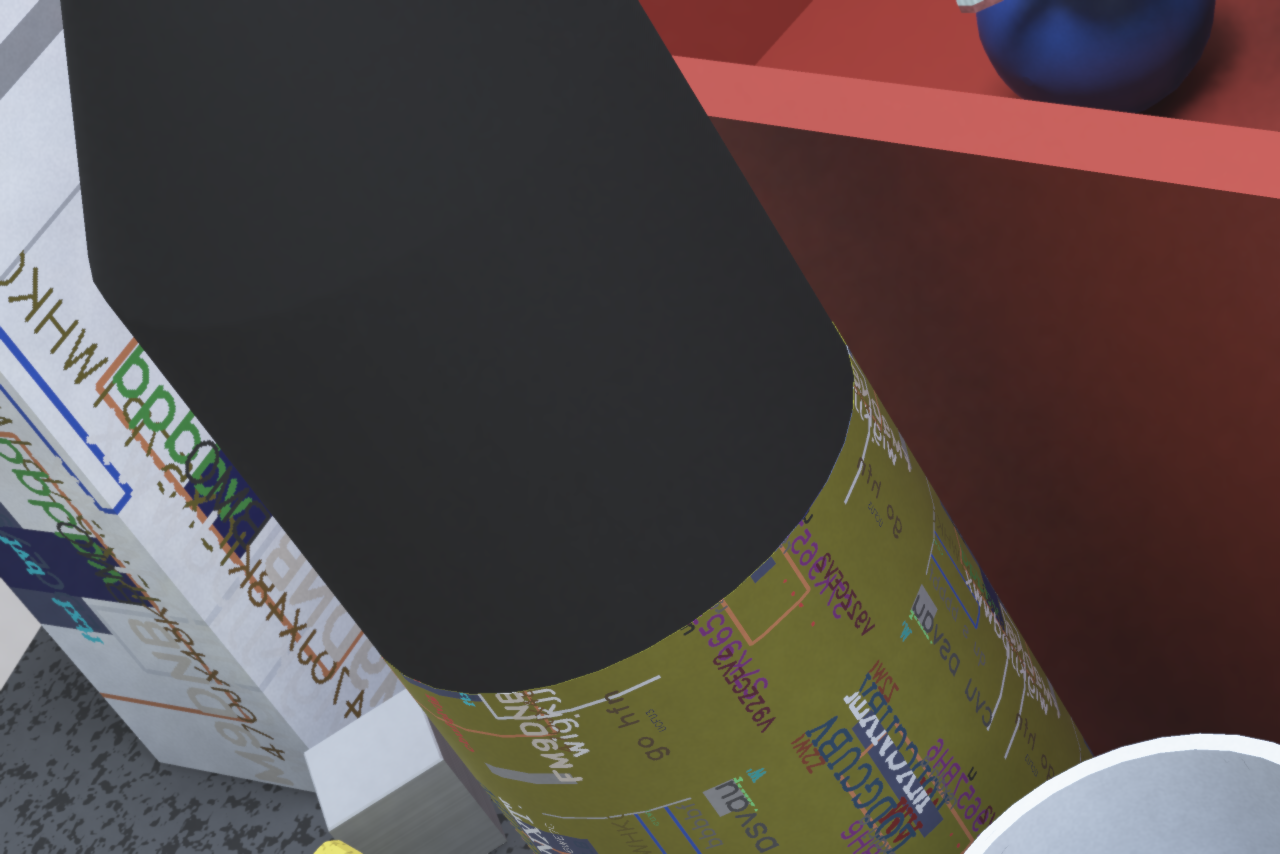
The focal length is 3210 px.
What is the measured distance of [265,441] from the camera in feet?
1.484

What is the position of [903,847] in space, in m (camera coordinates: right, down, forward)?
(0.041, 0.066, 0.502)

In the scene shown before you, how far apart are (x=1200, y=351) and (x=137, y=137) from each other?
167 millimetres

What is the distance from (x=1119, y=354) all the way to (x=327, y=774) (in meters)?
0.252

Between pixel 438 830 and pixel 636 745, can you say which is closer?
pixel 636 745

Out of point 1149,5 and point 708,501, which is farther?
point 1149,5

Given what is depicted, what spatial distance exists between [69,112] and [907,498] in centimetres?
24.4

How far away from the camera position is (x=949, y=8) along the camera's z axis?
85.1 cm

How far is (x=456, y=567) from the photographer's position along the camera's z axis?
0.459 metres

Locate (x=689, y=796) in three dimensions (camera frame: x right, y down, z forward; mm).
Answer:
(7, 56, 487)

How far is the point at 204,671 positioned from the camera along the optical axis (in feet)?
2.369

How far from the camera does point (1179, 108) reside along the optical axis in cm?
76.9

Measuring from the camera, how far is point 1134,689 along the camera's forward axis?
0.598 meters

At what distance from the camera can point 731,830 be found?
1.613ft

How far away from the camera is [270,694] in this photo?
0.715m

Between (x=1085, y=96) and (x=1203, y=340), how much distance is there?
0.271m

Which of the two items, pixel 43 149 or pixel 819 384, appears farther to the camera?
pixel 43 149
